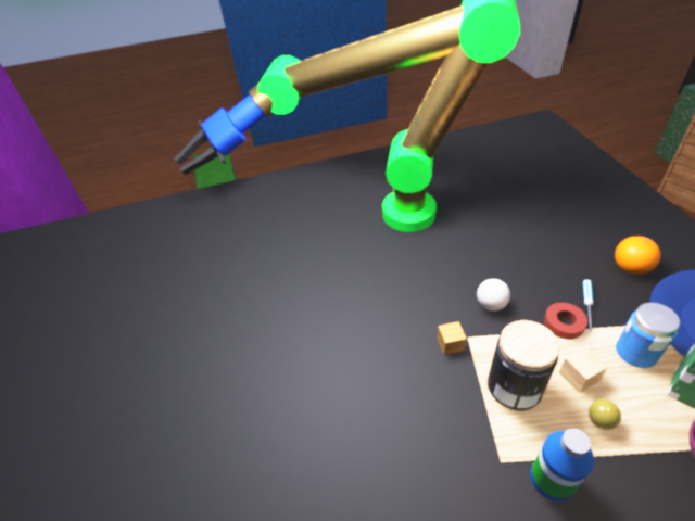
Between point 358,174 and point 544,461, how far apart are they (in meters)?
0.794

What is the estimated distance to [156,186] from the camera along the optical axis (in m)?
2.631

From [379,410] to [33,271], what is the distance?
31.98 inches

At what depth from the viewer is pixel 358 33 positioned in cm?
256.9

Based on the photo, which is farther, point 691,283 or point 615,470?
point 691,283

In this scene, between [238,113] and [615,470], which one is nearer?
[615,470]

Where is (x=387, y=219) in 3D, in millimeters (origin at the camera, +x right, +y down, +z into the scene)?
(87, -89, 1036)

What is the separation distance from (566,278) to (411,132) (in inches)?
16.03

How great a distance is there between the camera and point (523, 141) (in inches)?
48.99

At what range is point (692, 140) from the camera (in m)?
2.016

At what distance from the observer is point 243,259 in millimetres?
1002

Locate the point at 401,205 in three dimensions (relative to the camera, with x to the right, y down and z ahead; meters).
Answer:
(0.115, -0.118, 1.010)

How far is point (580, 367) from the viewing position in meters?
0.717

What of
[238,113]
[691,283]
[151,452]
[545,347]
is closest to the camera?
[545,347]

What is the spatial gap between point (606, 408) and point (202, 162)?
2.973 ft

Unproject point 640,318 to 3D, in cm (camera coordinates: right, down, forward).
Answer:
(43.9, 8.7, 70.7)

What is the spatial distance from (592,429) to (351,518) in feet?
1.224

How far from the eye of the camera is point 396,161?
0.912m

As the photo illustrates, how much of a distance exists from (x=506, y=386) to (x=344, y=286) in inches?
14.36

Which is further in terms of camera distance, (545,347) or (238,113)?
(238,113)

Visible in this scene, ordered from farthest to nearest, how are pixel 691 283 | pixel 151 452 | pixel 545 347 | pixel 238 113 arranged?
1. pixel 238 113
2. pixel 691 283
3. pixel 151 452
4. pixel 545 347

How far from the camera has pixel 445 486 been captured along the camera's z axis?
25.70 inches

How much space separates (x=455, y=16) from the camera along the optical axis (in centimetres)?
75.4
